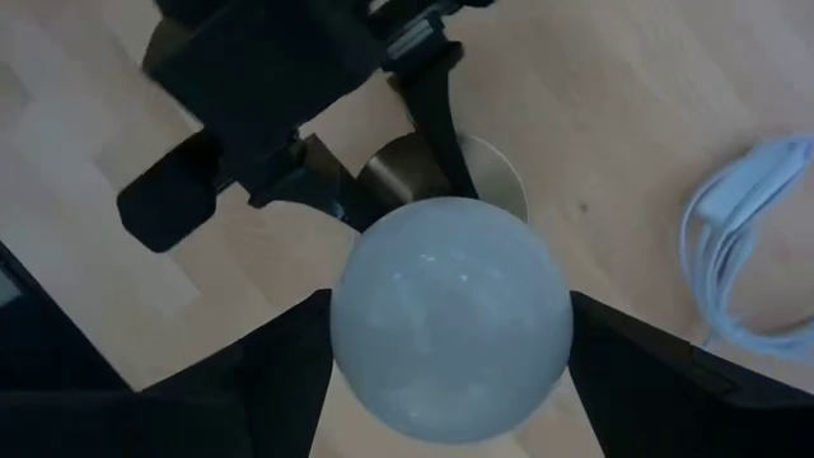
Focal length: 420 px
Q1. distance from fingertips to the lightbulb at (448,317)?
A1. 1.6 cm

